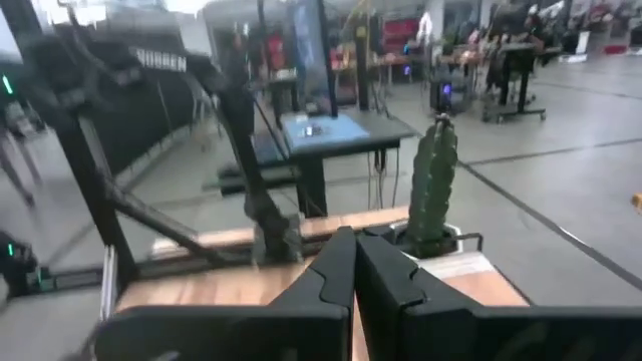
3D dist the point at <251, 206> to the point at <167, 315> (cm) ... 72
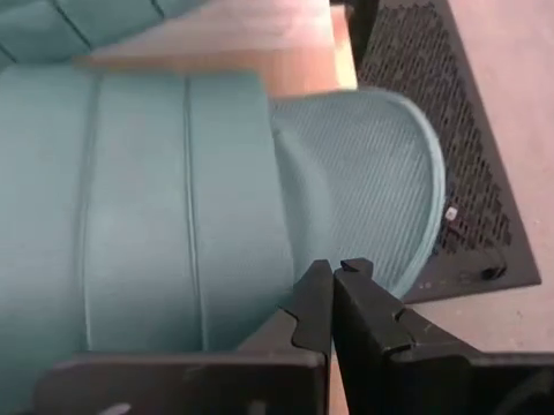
3D dist the point at <374, 175> to the point at <503, 92> (cm) ... 146
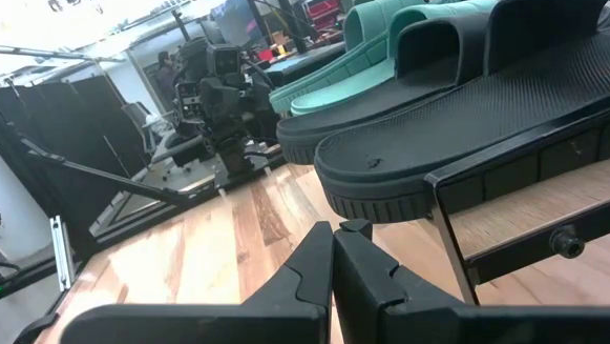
3D dist the point at <484, 235> to the point at <554, 228> (cm) ... 2
